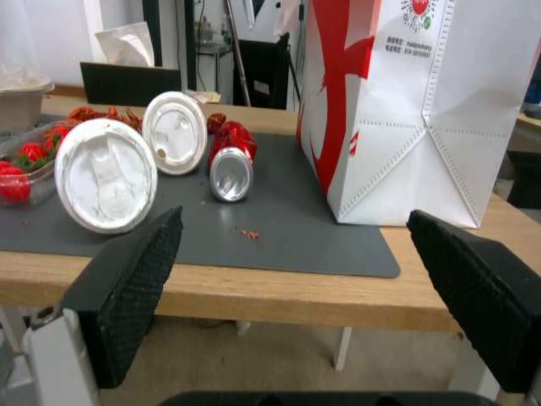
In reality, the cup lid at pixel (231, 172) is 5 cm wide.
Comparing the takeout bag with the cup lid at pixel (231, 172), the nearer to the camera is the takeout bag.
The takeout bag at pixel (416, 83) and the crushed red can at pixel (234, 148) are 21 cm apart.
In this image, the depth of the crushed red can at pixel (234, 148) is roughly 35 cm.
